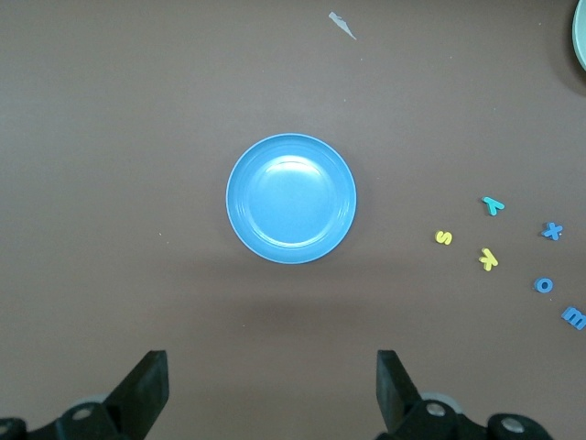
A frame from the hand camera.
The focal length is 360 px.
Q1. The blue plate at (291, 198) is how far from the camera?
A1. approximately 55.5 cm

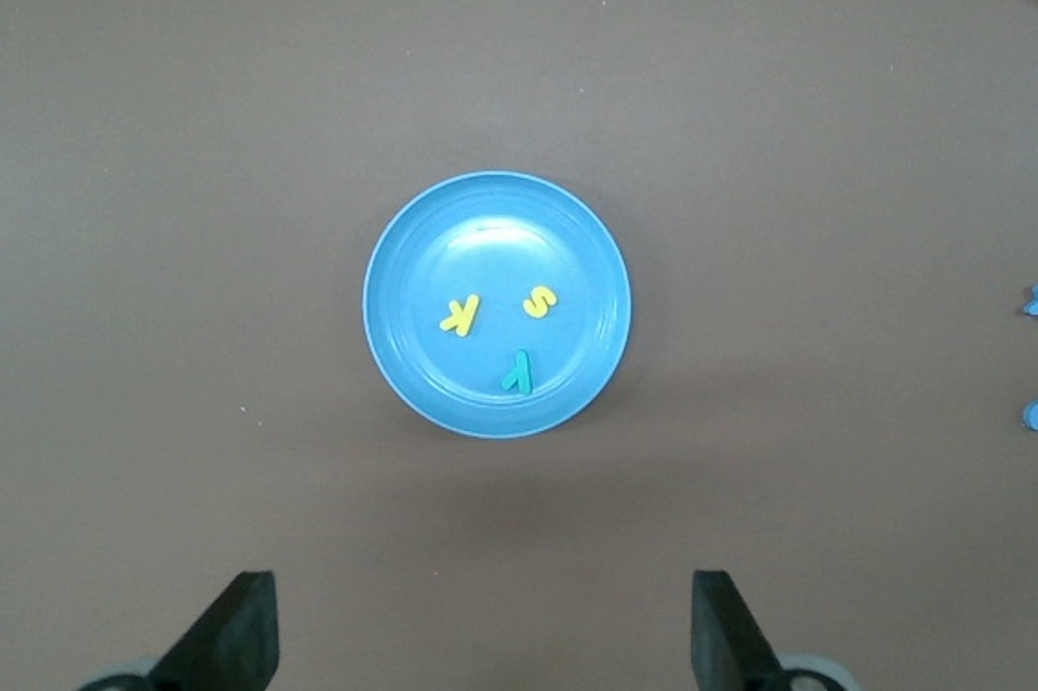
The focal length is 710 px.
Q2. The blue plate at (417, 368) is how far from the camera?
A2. approximately 53.5 cm

